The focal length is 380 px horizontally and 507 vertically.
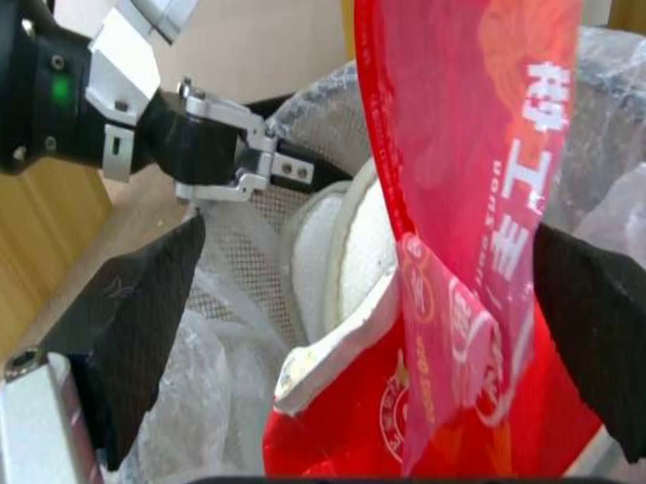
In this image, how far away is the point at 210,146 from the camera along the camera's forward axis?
0.684 ft

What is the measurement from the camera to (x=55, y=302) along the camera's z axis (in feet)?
2.482

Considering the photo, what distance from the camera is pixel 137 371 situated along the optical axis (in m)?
0.086

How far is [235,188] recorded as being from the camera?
22.3cm

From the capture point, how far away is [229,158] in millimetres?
218

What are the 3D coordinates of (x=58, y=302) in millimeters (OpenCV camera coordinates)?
(-528, 91, 757)

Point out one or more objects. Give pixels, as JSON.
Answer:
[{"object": "red wrapper", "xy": [470, 144]}, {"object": "white slipper", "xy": [345, 262]}]

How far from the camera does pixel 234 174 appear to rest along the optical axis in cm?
22.4

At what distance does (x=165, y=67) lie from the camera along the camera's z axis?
99.6cm

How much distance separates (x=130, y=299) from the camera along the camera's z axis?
85mm
